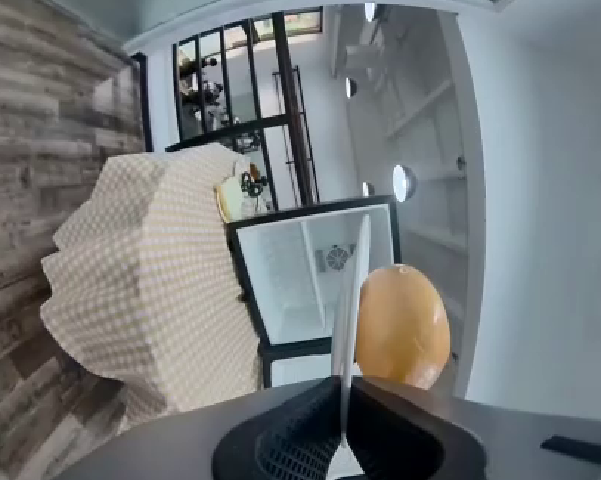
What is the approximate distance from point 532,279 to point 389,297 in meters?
2.281

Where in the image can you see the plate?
[350,276]

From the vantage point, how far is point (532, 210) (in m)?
1.191

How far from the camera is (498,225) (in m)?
1.249

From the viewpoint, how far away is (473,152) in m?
1.266

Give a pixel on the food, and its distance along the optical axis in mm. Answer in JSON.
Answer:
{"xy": [402, 321], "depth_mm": 107}

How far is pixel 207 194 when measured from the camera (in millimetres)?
602

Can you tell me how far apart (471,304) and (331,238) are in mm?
1613

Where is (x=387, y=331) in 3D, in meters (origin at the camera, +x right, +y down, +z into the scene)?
(0.047, 0.050, 0.108)

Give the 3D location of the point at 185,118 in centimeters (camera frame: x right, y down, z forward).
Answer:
(-82.3, -85.5, 145.8)

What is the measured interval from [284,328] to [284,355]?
0.406 ft

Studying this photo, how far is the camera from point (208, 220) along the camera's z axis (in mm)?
586

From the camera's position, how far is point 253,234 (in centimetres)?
64.5

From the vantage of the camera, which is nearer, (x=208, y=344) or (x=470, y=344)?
(x=208, y=344)

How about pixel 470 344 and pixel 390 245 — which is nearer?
pixel 390 245

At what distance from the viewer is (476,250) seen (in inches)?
55.11

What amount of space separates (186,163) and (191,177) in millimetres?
38

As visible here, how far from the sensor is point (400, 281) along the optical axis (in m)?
0.115

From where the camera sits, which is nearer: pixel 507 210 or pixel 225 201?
pixel 225 201
